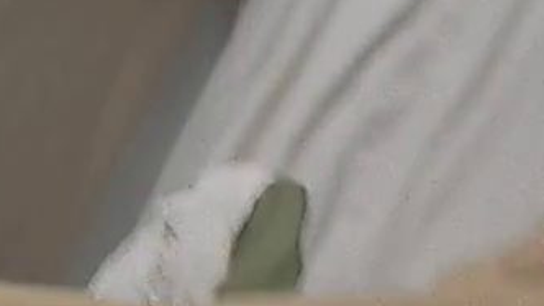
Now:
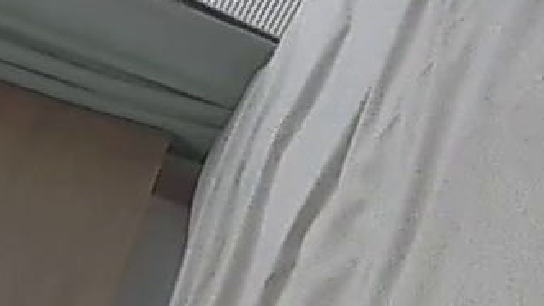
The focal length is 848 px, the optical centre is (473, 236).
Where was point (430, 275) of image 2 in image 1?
[490, 132]
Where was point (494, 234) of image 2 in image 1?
out of view
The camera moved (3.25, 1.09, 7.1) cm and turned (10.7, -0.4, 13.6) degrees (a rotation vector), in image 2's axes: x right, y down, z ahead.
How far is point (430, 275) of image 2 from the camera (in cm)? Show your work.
Match in image 1: (490, 132)
Lens distortion: small
Without the rotation = (490, 132) rotated by (-10.7, 0.4, -13.6) degrees = (490, 288)
Shift in x = 490 - 430 = 60 px
Pixels from centre = 490 - 473 = 17 px
Depth = (focal length · move right - pixels from centre · move ahead) / shift = (848 · 3.25 - 17 · 7.1) / 60 = (2756 - 120.7) / 60 = 2635.3 / 60 = 43.9 cm
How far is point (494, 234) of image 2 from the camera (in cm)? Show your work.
Match in image 1: out of view, so can't triangulate
Depth ≈ 39.2 cm
